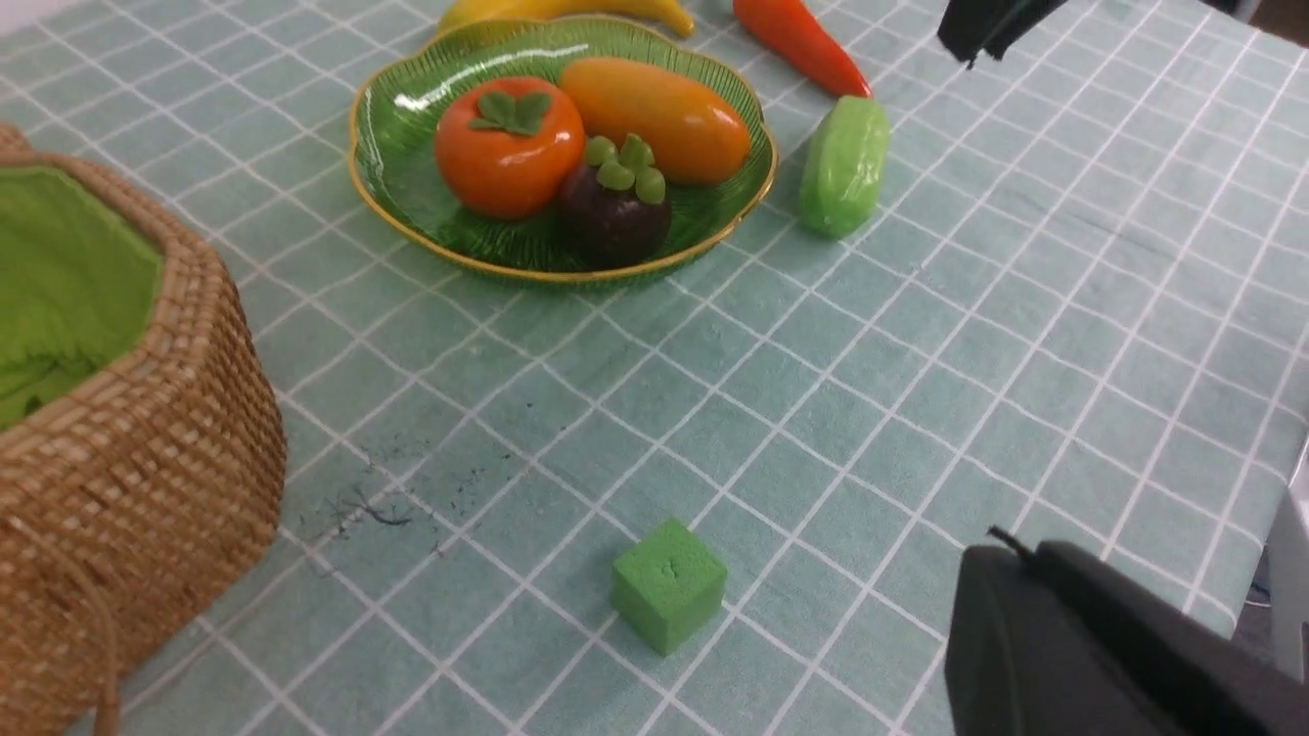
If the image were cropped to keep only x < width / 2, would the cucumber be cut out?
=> Yes
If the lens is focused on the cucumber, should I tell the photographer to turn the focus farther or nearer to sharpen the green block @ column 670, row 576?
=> Nearer
